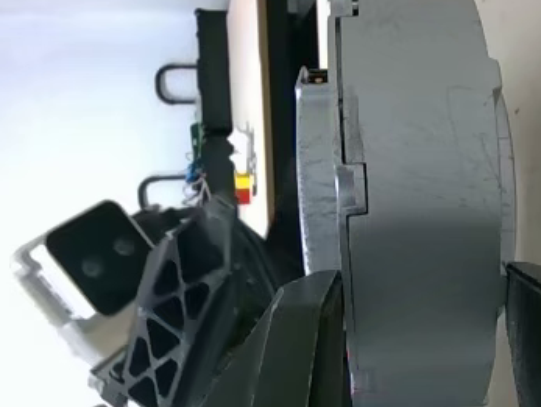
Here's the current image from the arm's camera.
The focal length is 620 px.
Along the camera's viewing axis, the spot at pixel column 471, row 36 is 4.0in out.
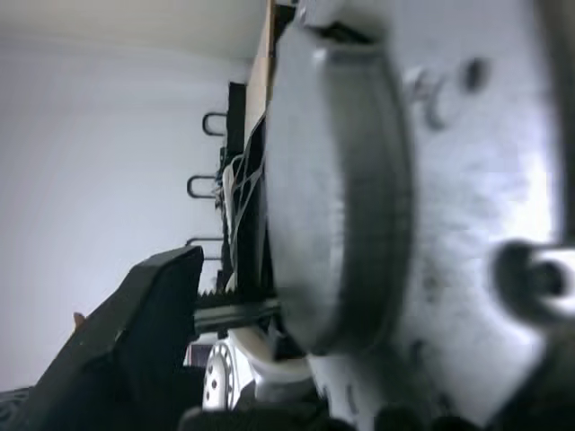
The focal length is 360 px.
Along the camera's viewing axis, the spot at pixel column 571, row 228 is 2.0in out.
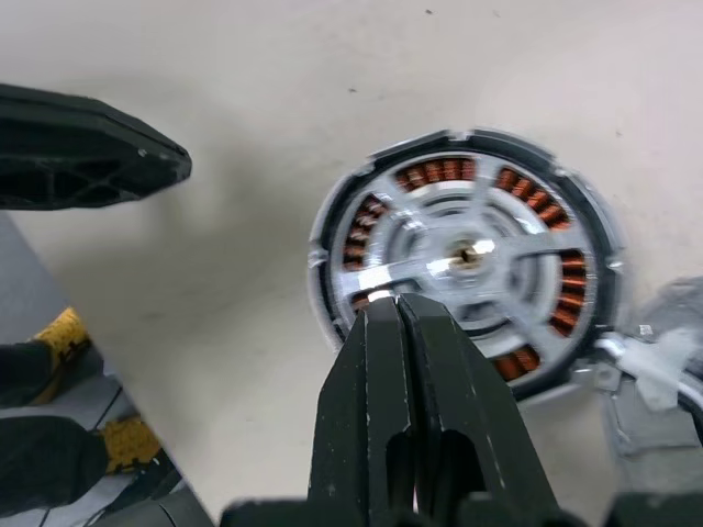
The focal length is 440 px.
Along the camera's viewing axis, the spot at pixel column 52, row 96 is 4.7in out.
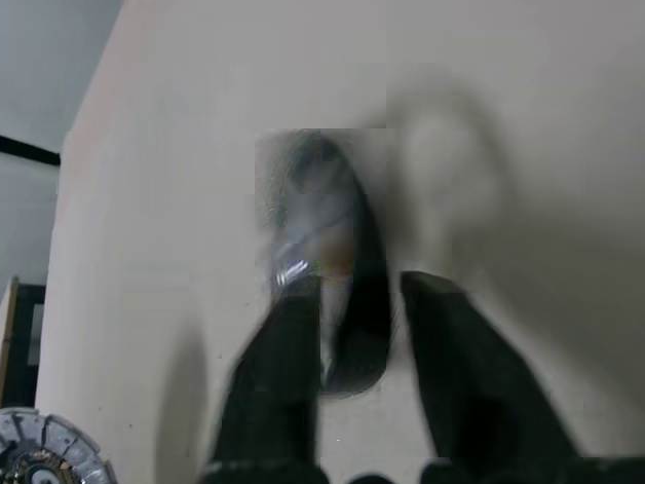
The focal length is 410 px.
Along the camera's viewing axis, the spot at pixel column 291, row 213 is 5.0in out.
